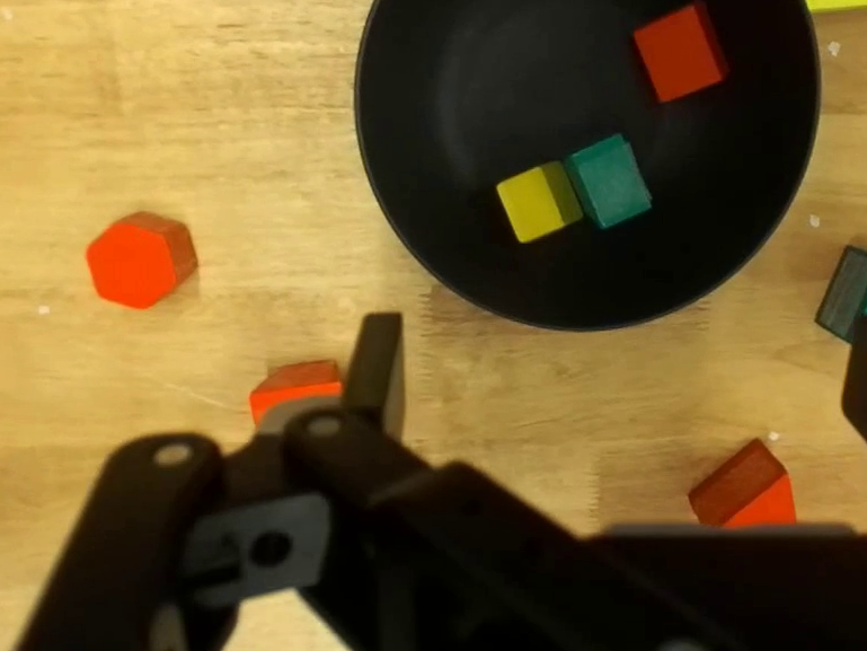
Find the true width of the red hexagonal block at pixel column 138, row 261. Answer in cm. ~4.3cm
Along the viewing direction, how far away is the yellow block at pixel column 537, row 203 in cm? ~36.4cm
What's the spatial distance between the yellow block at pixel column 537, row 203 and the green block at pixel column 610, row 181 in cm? ~3.7cm
